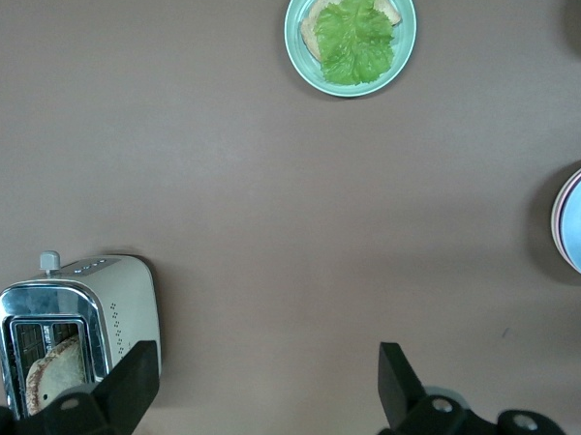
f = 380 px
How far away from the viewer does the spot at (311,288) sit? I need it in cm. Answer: approximately 64.3 centimetres
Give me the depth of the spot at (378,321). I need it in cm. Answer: approximately 64.3 centimetres
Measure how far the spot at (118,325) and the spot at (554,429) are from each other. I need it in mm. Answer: approximately 544 millimetres
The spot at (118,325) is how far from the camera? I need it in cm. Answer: approximately 52.8 centimetres
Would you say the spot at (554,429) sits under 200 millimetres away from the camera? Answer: yes
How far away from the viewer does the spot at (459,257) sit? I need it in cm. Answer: approximately 62.2 centimetres
